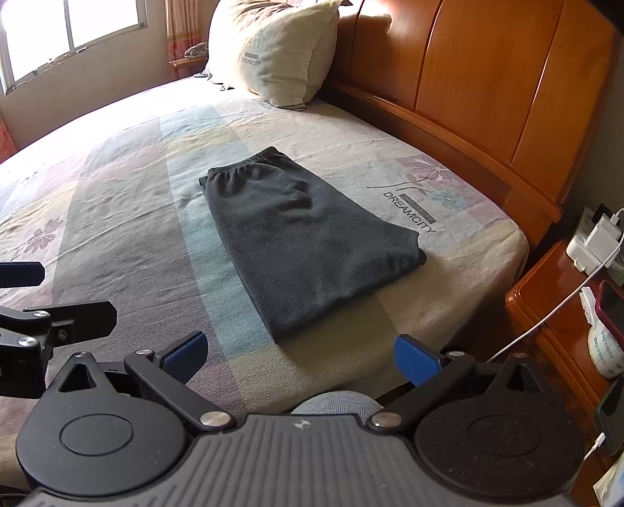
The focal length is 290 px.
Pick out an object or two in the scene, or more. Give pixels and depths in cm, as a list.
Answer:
- nightstand (546,304): 26.8 cm
- bedsheet (117,203): 45.9 cm
- folded dark garment (300,242): 34.7 cm

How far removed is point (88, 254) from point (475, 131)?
70.2 centimetres

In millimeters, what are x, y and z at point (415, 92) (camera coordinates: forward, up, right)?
(514, 382, 246)

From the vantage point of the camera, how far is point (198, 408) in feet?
0.20

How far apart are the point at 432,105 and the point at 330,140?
0.771 ft

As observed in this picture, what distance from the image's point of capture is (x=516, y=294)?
0.28 meters

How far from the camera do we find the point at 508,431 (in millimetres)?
44

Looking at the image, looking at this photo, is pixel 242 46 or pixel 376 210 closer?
pixel 376 210

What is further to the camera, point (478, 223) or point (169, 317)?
point (478, 223)

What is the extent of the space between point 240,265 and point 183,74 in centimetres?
226.9

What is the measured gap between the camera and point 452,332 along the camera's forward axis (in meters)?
0.33

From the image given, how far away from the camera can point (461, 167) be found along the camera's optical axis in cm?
48.5

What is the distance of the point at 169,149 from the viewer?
0.58 meters

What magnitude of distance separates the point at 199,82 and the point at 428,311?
138.7cm

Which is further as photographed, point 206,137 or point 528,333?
point 206,137

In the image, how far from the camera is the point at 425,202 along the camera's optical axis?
0.42 m

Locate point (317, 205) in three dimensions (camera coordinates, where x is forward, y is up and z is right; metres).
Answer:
(0.392, 0.086, 0.020)

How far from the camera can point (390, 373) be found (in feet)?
0.94
